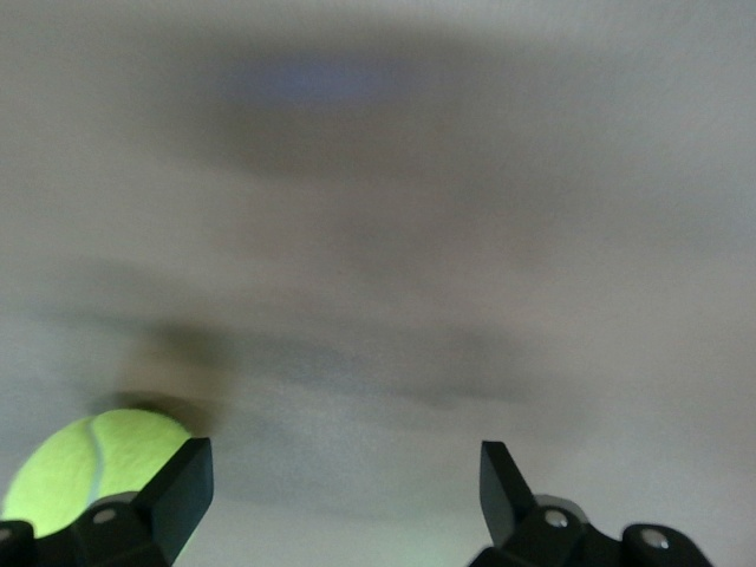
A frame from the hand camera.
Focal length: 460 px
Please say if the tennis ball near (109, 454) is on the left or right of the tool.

I'm going with left.

